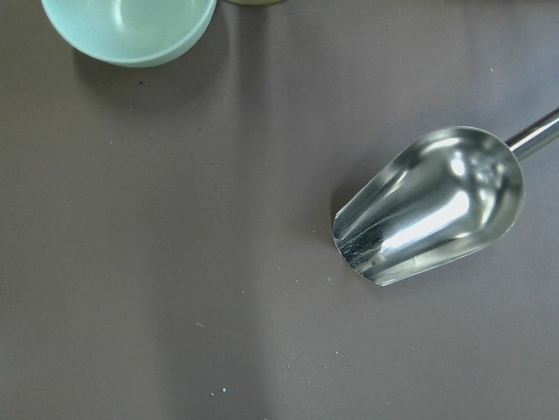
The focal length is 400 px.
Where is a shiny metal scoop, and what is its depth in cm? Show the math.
Location: (430, 204)
Edges: (429, 133), (477, 249)
Size in the image = sqrt((477 - 429)^2 + (249 - 133)^2) = 126 px
Physical size: about 10.0 cm
Depth = focal length * physical size / size in the image = 400 * 10.0 / 126 = 31.7 cm
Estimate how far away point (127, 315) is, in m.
0.352
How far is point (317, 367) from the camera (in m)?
0.348
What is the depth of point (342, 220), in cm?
33.5
